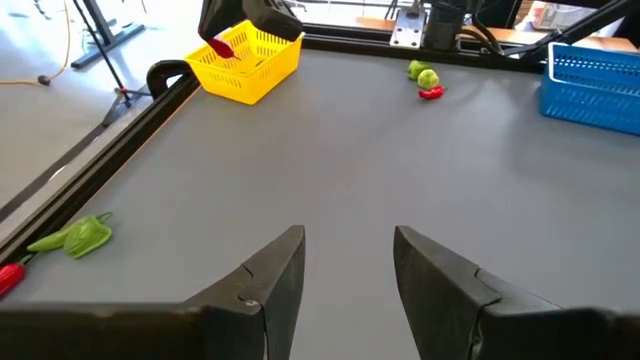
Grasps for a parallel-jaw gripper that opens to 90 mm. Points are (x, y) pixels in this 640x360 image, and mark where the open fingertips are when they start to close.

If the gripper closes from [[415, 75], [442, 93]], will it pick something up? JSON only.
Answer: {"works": false, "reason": "blocked"}

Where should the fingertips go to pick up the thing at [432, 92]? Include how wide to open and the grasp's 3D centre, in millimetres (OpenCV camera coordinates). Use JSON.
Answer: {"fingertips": [[403, 83], [456, 89]], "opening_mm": 76, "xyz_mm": [158, -143, 478]}

